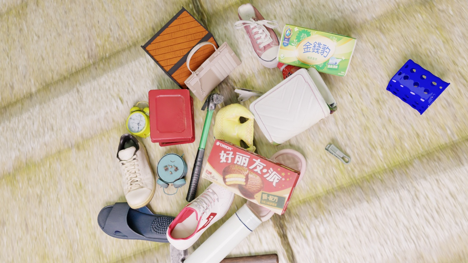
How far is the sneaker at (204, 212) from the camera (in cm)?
90.0
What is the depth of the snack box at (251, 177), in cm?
87.8
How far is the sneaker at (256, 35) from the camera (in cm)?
101.7
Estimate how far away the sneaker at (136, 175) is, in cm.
96.8
